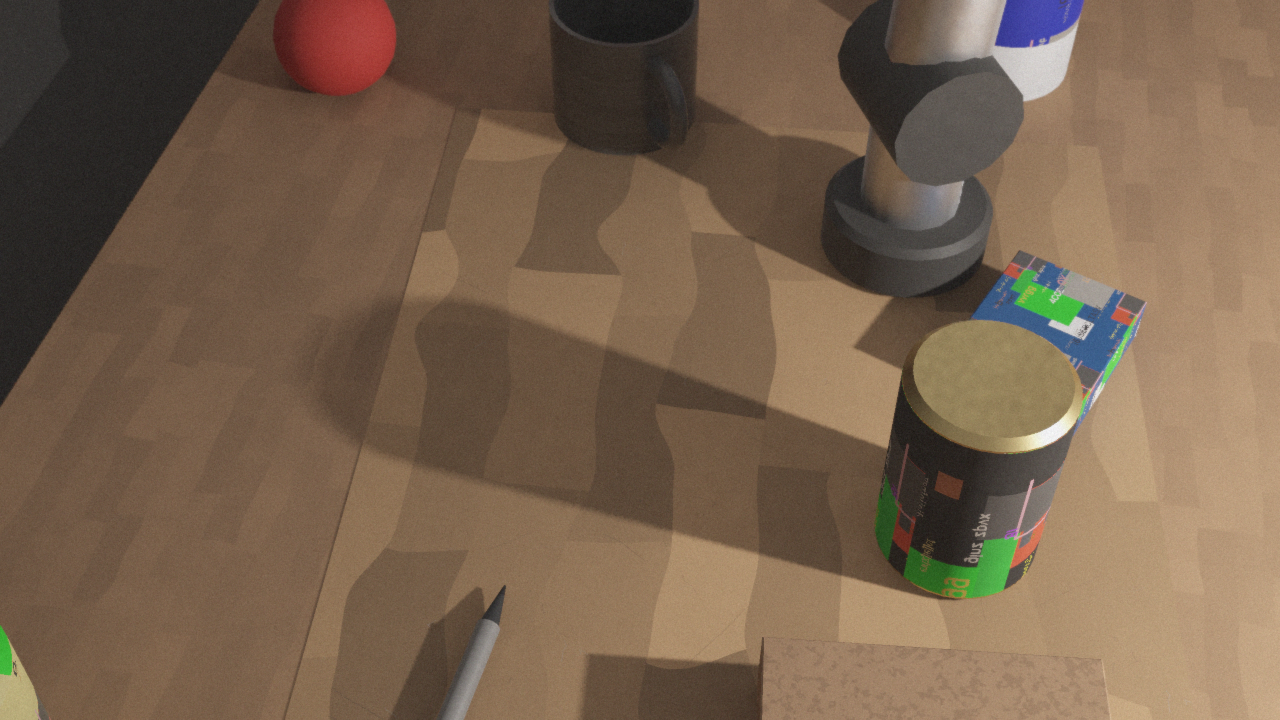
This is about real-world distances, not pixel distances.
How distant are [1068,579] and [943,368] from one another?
0.133 m

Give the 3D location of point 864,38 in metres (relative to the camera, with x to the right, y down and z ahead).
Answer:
(0.112, -0.160, 0.775)

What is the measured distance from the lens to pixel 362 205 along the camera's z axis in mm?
881

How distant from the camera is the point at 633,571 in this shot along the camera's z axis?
0.709 m

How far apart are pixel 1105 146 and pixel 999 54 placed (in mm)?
83

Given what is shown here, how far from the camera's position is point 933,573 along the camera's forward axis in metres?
0.686

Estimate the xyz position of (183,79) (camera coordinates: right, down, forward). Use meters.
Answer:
(-0.358, -0.220, 1.220)

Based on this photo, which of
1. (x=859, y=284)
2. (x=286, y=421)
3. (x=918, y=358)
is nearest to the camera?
(x=918, y=358)

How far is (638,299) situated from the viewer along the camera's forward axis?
2.721 ft

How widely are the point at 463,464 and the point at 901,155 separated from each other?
0.851ft

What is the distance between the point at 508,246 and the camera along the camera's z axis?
85.7 cm

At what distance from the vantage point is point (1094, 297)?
795 mm

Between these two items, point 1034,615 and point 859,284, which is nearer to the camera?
point 1034,615

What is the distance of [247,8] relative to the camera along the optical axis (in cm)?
132.1

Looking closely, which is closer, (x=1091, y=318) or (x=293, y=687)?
(x=293, y=687)

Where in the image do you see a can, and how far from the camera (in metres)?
[975,456], 0.624 metres

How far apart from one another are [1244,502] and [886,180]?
23.4 cm

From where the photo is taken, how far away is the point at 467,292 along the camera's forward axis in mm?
833
